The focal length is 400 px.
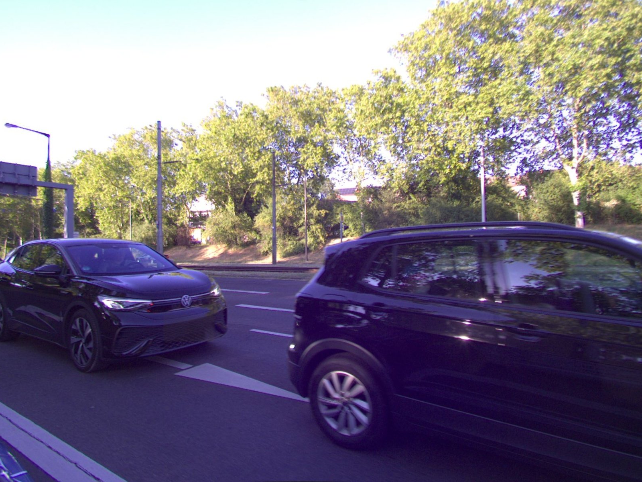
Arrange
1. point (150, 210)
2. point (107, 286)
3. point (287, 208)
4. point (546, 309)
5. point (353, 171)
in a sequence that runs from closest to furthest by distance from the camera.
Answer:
point (546, 309) < point (107, 286) < point (287, 208) < point (353, 171) < point (150, 210)

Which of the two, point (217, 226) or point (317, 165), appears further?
point (217, 226)

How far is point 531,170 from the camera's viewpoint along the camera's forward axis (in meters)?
46.7

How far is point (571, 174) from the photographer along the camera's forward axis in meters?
34.9

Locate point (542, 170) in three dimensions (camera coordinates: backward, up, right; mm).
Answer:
(-40429, 6710, 21782)

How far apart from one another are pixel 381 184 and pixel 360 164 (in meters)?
5.81

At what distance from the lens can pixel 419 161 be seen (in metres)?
40.1

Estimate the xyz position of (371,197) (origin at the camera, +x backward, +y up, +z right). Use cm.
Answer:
(-5082, 530, 631)

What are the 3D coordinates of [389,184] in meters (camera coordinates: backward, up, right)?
(-41.85, 5.70, 7.00)

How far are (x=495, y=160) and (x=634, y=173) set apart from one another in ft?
36.5

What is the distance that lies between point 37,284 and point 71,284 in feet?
1.19

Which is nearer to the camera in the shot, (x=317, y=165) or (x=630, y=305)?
(x=630, y=305)

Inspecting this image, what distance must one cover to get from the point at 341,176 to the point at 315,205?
6341 mm

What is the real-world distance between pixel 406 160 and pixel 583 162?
14.9 metres

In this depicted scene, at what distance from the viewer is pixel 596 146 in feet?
131

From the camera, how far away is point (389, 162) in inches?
1678

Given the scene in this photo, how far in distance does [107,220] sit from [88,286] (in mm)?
75425

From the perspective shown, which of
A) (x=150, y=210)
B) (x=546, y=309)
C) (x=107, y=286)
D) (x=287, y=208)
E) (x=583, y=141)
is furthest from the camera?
(x=150, y=210)

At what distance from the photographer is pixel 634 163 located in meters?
34.7

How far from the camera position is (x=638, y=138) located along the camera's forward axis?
33.8 metres

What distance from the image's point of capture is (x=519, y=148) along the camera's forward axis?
4054cm

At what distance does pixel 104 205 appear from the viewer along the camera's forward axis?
71.1 metres
